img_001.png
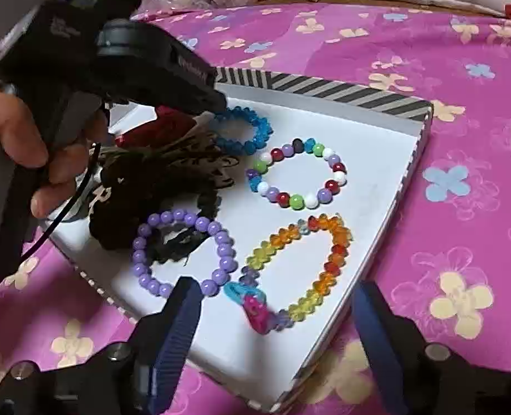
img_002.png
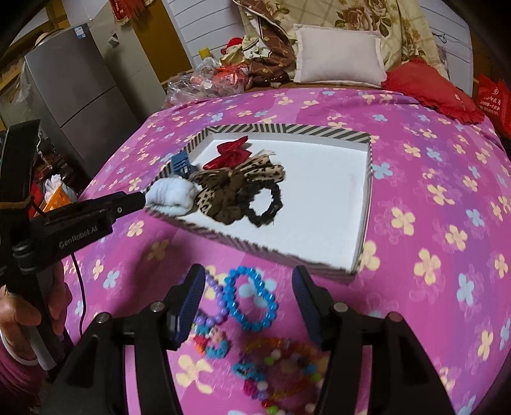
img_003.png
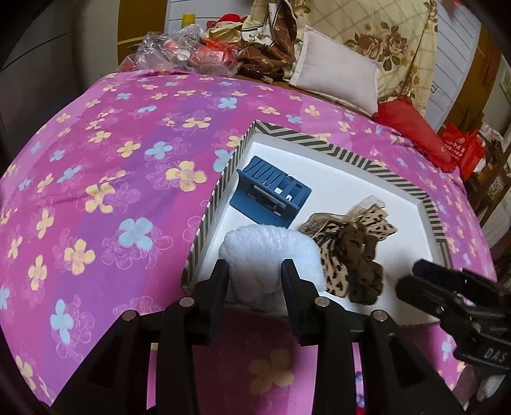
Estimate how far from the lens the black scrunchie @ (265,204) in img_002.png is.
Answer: 25.7 cm
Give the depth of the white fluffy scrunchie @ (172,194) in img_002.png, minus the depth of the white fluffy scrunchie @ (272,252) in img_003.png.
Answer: 15.0 cm
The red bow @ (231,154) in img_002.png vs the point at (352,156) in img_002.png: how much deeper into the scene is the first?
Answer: 5.3 cm
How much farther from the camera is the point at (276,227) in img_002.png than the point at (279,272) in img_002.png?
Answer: 3.3 cm
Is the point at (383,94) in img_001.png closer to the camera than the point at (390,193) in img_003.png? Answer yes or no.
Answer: Yes
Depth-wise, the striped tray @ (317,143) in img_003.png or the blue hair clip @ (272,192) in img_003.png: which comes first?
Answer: The blue hair clip
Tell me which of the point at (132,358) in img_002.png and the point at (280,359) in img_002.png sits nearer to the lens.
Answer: The point at (280,359) in img_002.png
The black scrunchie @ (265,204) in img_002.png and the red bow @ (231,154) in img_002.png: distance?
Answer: 12.0 cm
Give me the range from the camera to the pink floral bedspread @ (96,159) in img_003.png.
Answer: 20.7 cm
